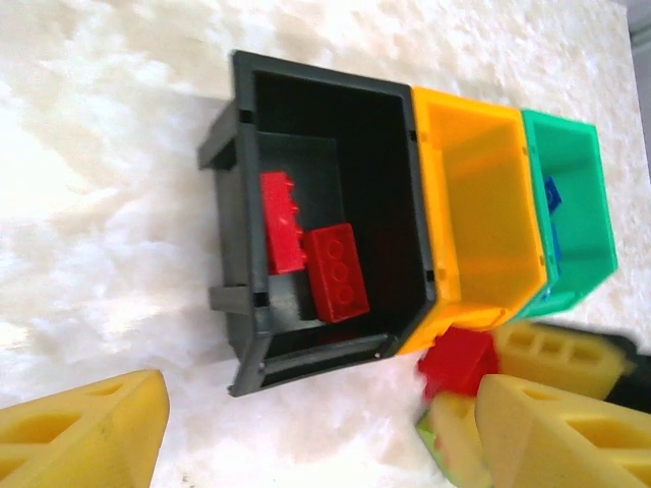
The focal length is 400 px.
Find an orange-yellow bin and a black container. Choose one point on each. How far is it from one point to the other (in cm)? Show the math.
Orange-yellow bin: at (482, 221), depth ≈ 34.5 cm
Black container: at (331, 127), depth ≈ 28.8 cm
Offset across the image ≈ 14.7 cm
Depth offset = 34.5 − 28.8 = 5.7 cm
Total distance = √(offset across the image² + depth offset²) = √(14.7² + 5.7²) = 15.8 cm
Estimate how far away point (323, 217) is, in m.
0.303
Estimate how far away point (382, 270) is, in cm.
27.8
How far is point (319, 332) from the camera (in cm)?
27.1
